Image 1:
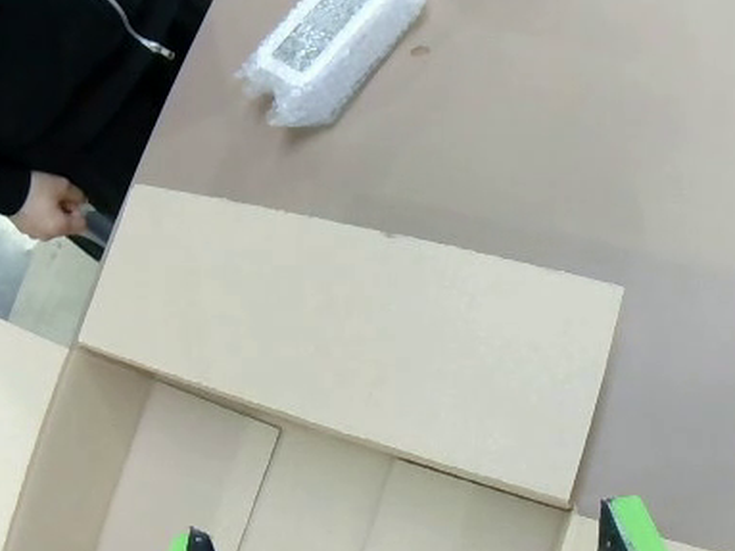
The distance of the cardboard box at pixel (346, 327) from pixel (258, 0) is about 42 cm.
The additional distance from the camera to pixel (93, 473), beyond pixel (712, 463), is 8 cm.
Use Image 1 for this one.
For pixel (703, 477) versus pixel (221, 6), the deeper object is pixel (221, 6).
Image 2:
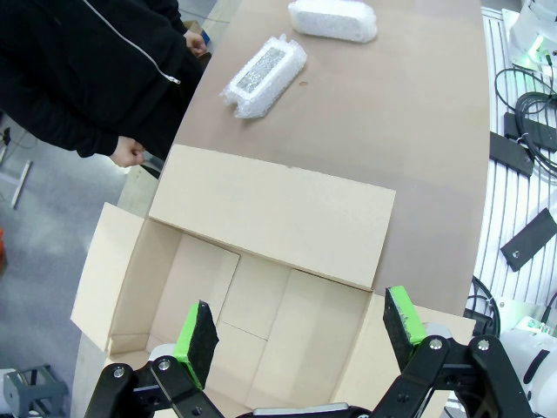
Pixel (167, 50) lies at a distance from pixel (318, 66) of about 37 cm.
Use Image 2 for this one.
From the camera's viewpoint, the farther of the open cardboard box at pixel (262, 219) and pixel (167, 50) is pixel (167, 50).
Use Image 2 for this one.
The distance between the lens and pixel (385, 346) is 33 cm.
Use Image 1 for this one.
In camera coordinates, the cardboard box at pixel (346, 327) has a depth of 40 cm.
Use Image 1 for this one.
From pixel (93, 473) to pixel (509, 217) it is 38 cm.
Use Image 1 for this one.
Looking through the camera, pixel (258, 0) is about 67 cm away.
